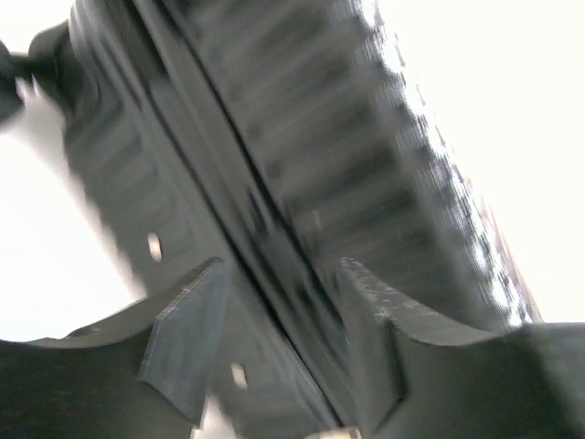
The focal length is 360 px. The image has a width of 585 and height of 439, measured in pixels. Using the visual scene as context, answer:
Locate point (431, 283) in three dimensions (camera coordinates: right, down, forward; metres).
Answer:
(0.070, 0.030, 0.181)

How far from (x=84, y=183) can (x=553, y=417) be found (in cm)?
26.8

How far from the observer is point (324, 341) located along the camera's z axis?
199mm

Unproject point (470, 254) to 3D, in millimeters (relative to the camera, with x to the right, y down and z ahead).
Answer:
(87, 15, 178)

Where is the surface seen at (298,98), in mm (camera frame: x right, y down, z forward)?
(2, -60, 170)

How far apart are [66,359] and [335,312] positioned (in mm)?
161

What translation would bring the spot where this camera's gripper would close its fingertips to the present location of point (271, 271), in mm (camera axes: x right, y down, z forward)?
(-7, 9, 45)

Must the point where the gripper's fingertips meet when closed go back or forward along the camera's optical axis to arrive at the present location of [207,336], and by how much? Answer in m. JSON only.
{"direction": "back", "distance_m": 0.028}

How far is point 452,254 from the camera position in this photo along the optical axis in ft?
0.594

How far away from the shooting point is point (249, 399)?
0.799ft

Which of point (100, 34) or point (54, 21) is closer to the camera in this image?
point (100, 34)

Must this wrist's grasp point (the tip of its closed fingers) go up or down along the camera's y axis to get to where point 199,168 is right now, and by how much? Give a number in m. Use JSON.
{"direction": "up", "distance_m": 0.046}

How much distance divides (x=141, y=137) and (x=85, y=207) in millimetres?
85

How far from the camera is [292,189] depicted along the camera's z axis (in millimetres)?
184

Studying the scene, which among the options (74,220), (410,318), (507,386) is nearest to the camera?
(507,386)

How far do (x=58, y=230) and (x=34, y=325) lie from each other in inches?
2.39

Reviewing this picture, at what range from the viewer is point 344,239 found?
7.27 inches

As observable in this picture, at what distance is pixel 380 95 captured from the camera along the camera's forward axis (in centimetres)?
16.4

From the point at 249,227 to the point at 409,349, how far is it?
0.134 metres

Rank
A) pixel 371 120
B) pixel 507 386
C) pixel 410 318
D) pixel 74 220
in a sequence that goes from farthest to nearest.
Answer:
1. pixel 74 220
2. pixel 371 120
3. pixel 410 318
4. pixel 507 386

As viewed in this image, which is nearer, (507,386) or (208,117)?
(507,386)

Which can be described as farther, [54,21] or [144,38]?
[54,21]

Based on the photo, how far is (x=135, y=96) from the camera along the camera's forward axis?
0.194m

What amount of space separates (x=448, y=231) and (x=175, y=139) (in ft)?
0.491

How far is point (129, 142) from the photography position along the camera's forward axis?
20.6cm

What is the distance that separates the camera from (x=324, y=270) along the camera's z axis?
193 millimetres

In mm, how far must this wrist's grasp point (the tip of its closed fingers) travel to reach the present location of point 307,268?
46
